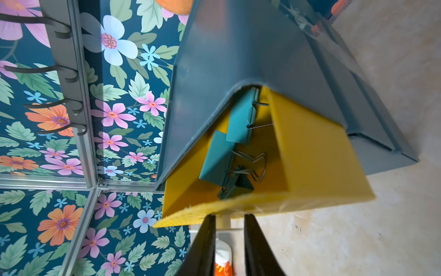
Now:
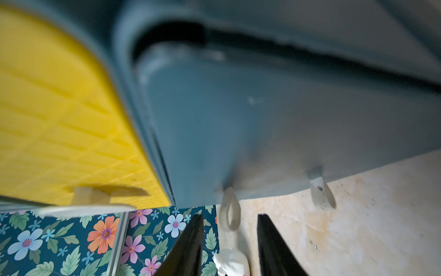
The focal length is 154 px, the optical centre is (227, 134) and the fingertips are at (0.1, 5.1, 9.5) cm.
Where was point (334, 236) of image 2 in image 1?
[315, 221]
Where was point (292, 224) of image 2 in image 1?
[282, 215]
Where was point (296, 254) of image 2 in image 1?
[282, 237]
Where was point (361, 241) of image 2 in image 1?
[332, 222]
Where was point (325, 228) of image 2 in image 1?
[309, 216]
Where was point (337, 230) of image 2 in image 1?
[317, 216]
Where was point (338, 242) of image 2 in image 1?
[317, 224]
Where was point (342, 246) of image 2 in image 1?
[319, 226]
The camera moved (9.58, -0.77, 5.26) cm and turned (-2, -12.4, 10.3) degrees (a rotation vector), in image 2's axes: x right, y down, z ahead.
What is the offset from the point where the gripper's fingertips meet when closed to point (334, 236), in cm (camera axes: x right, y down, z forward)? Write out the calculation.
Match in image 1: (315, 221)
Lens distortion: small
With the camera's turn undone = (315, 221) rotated by (2, 12.4, -10.3) degrees = (381, 206)
Shift in x = 381 − 334 = 47 px
Pixels from centre = 381 − 227 = 154 px
Depth = (focal length × move right − pixels from centre × move ahead) ÷ shift = (154 × 9.58 − 154 × 5.26) ÷ 47 = (1475.32 − 810.04) ÷ 47 = 665.28 ÷ 47 = 14.2 cm
Right of the camera ≈ 9.9 cm
Down from the camera ≈ 8.8 cm
From the fingertips = (right, down, depth) − fingertips = (9.9, 8.8, 14.2) − (0.1, 5.1, 9.5) = (9.8, 3.7, 4.7) cm
Is that point where the fingertips would close? no
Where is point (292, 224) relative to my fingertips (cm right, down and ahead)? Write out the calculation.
Match in image 1: (282, 215)
Lens distortion: small
With the camera's turn undone = (282, 215) rotated by (2, 12.4, -10.3) degrees = (337, 202)
Shift in x = 337 − 292 = 45 px
Pixels from centre = 337 − 227 = 110 px
Depth = (focal length × move right − pixels from centre × move ahead) ÷ shift = (154 × 9.58 − 110 × 5.26) ÷ 45 = (1475.32 − 578.6) ÷ 45 = 896.72 ÷ 45 = 19.9 cm
Right of the camera ≈ 8.4 cm
Down from the camera ≈ 10.8 cm
From the fingertips = (right, down, depth) − fingertips = (8.4, 10.8, 19.9) − (0.1, 5.1, 9.5) = (8.3, 5.7, 10.4) cm
Is that point where the fingertips would close? no
